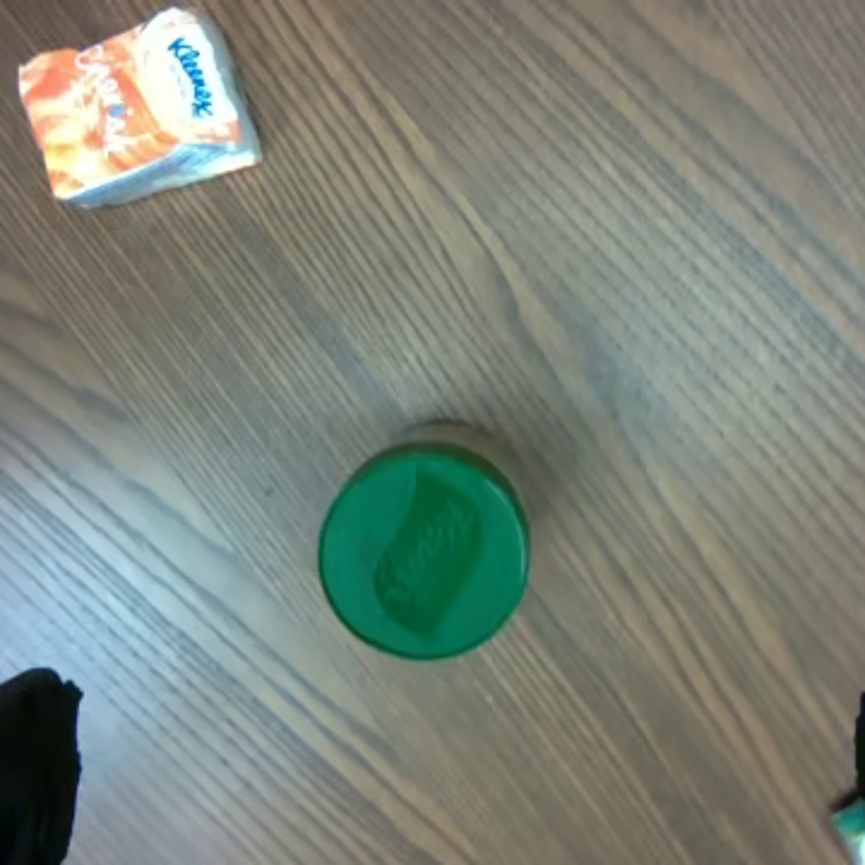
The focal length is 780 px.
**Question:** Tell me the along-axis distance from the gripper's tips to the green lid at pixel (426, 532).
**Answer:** 13.0 cm

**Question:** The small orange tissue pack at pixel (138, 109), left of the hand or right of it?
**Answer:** left

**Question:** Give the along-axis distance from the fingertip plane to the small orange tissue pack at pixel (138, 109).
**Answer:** 22.6 cm

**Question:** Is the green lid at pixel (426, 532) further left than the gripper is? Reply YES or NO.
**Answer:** YES

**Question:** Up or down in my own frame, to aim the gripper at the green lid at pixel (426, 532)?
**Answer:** down

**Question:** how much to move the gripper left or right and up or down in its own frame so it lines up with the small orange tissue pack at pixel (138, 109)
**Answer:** left 12.6 cm / up 6.0 cm

